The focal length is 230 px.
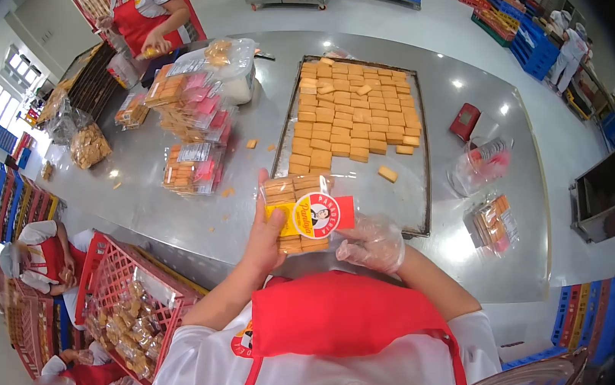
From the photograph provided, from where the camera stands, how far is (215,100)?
40.3cm

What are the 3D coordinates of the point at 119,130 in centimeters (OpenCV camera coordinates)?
(-68.2, -24.0, 62.7)

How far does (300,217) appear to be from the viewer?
1.019 ft

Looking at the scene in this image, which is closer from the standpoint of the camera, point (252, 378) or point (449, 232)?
point (252, 378)

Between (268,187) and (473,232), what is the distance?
1.515 feet

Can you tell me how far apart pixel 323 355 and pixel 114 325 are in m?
1.16

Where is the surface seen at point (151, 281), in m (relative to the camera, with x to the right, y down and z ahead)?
(-0.732, 0.416, 0.861)

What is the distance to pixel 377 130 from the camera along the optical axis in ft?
1.54

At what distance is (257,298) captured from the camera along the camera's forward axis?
268 millimetres

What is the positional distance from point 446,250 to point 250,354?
16.95 inches

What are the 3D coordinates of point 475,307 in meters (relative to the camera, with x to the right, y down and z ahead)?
(0.273, 0.176, 0.267)

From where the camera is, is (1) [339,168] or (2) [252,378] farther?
(1) [339,168]

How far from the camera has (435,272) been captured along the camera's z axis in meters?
0.30

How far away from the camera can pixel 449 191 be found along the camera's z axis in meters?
0.47

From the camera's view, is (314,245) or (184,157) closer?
(314,245)

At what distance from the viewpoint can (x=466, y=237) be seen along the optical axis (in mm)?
430

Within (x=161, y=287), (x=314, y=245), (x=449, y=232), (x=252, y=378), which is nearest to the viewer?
(x=252, y=378)

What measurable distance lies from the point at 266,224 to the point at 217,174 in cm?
25.6

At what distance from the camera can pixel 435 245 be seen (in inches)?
16.98

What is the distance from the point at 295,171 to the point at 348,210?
0.16m

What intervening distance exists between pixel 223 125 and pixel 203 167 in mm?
103

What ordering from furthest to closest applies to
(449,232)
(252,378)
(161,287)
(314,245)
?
(161,287) > (449,232) > (314,245) > (252,378)

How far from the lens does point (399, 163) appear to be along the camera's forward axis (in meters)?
0.45
